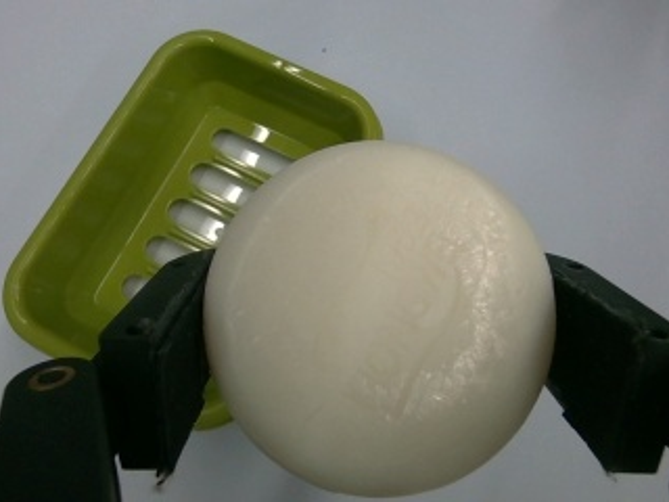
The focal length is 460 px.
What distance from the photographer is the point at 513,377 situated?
74mm

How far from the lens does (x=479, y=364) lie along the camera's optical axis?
0.239 feet

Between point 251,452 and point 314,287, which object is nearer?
point 314,287

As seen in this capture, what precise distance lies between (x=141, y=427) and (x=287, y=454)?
0.075 ft

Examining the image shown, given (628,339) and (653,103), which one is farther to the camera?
(653,103)

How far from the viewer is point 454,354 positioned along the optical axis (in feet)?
0.239

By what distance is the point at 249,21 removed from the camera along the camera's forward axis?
221 mm

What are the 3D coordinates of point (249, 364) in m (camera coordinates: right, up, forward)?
(-0.014, -0.019, 0.074)

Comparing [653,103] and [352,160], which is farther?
[653,103]

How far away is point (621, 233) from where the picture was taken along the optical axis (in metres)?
0.196

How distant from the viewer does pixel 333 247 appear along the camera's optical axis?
7.7 cm

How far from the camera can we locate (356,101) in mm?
170

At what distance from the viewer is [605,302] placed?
74 millimetres

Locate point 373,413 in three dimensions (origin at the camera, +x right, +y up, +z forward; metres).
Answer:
(0.006, -0.025, 0.071)

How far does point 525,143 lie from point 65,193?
190mm

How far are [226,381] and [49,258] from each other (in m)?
0.118

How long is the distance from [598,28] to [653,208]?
0.305 feet
